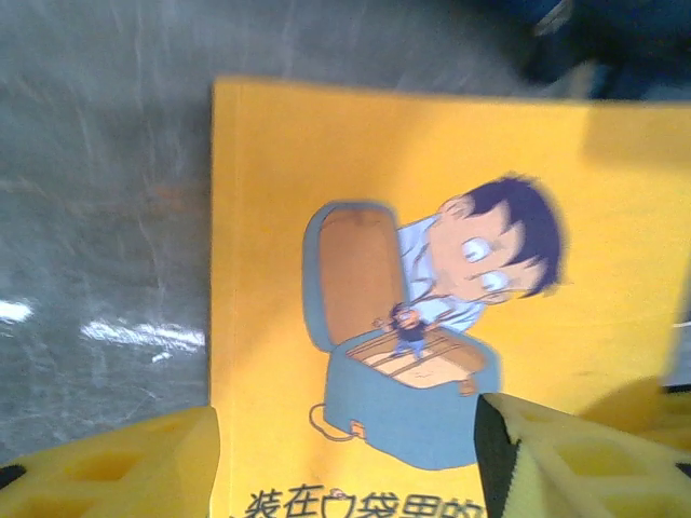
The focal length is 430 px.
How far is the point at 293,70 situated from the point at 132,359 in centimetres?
11.4

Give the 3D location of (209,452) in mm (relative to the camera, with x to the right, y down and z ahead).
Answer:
(-27, 40, 87)

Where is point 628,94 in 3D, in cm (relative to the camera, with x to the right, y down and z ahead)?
(12.7, -7.3, 18.5)

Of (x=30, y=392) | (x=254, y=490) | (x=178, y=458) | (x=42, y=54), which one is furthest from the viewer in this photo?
(x=254, y=490)

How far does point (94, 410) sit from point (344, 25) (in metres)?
0.159

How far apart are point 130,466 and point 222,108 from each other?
0.107 meters

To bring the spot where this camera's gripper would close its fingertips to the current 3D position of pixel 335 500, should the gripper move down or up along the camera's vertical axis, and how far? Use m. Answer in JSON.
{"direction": "down", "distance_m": 0.060}

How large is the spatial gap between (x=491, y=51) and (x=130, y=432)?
175mm

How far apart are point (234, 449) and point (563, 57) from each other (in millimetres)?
201

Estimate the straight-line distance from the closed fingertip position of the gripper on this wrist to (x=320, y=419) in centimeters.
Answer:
7.0

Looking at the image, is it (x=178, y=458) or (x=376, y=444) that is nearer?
(x=178, y=458)

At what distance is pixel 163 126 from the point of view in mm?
133

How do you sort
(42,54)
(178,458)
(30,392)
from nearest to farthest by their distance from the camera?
(178,458), (42,54), (30,392)

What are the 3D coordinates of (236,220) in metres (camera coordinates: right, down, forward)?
(-0.035, -0.013, 0.143)

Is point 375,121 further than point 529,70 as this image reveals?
No

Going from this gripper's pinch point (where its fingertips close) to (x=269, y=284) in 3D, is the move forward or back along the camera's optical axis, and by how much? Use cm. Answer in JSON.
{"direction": "forward", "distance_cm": 5.4}

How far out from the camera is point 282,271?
0.147m

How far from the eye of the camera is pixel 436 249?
147 millimetres

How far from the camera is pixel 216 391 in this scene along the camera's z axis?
0.152 meters

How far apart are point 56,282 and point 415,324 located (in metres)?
0.119

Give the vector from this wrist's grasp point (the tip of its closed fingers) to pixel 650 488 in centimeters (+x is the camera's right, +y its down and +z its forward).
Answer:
(4.1, -0.4, -3.6)

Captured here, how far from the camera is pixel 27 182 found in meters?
0.123

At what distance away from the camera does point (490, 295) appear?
14.9cm

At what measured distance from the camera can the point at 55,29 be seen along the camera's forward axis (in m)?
0.117

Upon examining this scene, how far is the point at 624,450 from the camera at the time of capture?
0.221 feet

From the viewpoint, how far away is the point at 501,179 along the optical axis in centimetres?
14.2

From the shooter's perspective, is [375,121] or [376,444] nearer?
[375,121]
